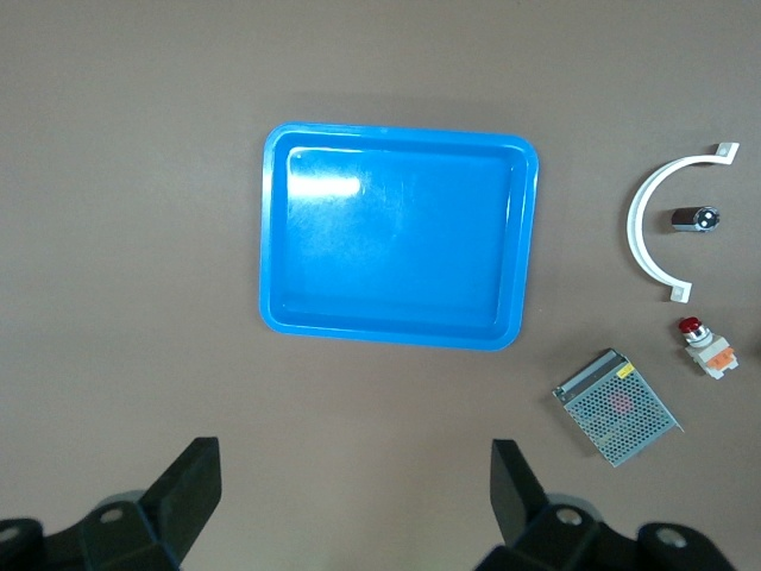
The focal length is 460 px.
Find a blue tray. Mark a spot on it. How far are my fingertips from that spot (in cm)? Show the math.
Where the fingertips would meet: at (355, 464), depth ≈ 16.4 cm
Blue tray: at (397, 228), depth ≈ 59.7 cm
Forward = object depth - fingertip depth = 59.7 - 16.4 = 43.3 cm
Right of the fingertips ≈ 2.8 cm
Down from the fingertips ≈ -14.2 cm
Distance = √(forward² + right² + down²) = √(43.3² + 2.8² + (-14.2)²) = 45.7 cm
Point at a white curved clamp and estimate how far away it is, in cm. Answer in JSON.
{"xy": [728, 149], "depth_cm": 53.8}
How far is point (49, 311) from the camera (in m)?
0.64
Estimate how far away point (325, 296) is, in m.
0.61
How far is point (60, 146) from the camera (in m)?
0.60
